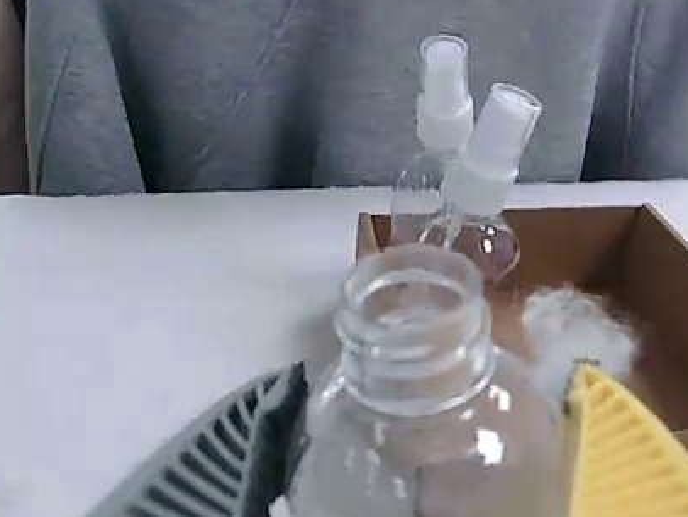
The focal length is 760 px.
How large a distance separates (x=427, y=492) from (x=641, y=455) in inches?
1.18

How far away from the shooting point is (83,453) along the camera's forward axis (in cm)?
30.7

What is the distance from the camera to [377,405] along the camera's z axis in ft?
0.367

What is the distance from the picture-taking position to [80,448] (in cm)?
30.9

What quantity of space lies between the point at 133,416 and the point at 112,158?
23.2 centimetres

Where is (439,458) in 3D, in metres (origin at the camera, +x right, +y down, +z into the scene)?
(0.014, 0.029, 0.111)

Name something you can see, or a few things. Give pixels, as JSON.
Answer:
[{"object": "clear bottle", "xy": [419, 446]}]

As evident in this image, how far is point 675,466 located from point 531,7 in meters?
0.397

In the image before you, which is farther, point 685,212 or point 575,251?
point 685,212

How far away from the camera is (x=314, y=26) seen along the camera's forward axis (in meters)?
0.459

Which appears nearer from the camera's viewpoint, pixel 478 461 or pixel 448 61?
pixel 478 461

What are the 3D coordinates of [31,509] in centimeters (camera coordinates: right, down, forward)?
(-11.1, 8.9, 28.5)

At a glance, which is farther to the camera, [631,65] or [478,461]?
[631,65]

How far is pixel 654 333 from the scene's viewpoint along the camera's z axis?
372mm

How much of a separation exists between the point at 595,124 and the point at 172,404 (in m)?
0.356

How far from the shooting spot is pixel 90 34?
1.552 feet

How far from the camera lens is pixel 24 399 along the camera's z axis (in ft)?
1.090

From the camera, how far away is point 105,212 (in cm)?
46.8
